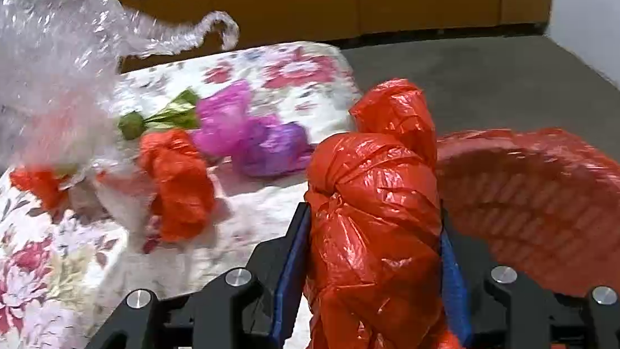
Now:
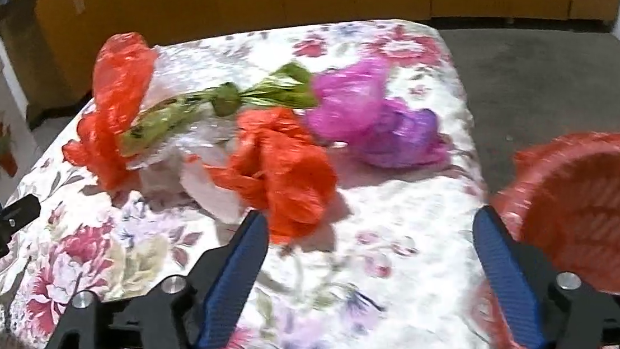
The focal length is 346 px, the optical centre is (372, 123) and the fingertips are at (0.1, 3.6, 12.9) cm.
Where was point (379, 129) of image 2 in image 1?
[250, 143]
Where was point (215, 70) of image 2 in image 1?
[128, 100]
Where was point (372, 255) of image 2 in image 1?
[243, 249]
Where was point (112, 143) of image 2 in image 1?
[48, 168]
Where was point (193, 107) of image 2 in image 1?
[107, 133]
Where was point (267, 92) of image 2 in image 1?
[166, 117]
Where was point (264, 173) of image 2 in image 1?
[156, 183]
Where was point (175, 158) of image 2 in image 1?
[92, 176]
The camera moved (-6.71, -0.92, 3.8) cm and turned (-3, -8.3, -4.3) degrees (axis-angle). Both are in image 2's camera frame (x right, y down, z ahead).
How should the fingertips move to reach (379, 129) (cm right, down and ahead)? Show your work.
Same point in image 1: (250, 143)
Lens distortion: too large to triangulate
Depth ≈ 25.0 cm
Right of the camera = (x − centre x) × depth / focal length = (379 − 372) × 25.0 / 346 = 0.5 cm
Down from the camera = (y − centre y) × depth / focal length = (129 − 123) × 25.0 / 346 = 0.4 cm
From the fingertips = (right, down, depth) − fingertips = (0.5, 0.4, 25.0) − (0.1, 3.6, 12.9) = (0.4, -3.2, 12.1) cm
Between the fingers? no
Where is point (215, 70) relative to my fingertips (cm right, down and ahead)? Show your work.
Same point in image 1: (128, 100)
Lens distortion: too large to triangulate
Depth ≈ 31.8 cm
Right of the camera ≈ -15.6 cm
Down from the camera ≈ -5.3 cm
From the fingertips = (right, down, depth) − fingertips = (-15.6, -5.3, 31.8) − (0.1, 3.6, 12.9) = (-15.7, -8.9, 18.9) cm
Between the fingers? no
